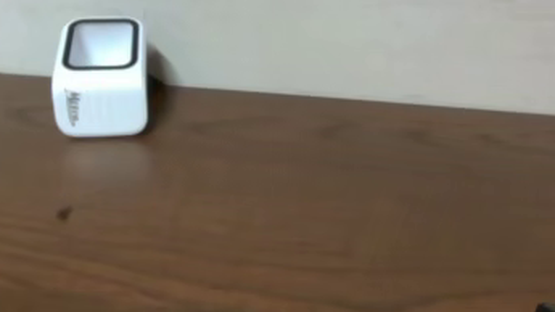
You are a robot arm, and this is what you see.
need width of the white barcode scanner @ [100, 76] approximately 88 mm
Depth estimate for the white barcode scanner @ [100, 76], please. approximately 487 mm
